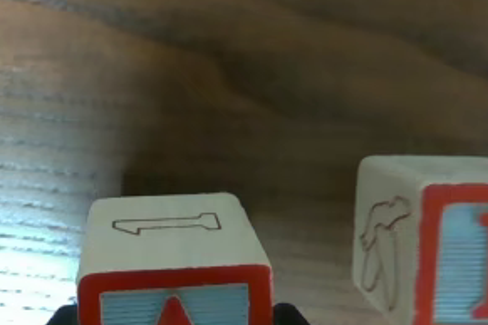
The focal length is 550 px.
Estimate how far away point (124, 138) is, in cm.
12.1
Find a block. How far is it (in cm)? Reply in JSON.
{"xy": [176, 268], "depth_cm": 7.9}
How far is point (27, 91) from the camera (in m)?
0.120
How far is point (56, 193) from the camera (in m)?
0.123
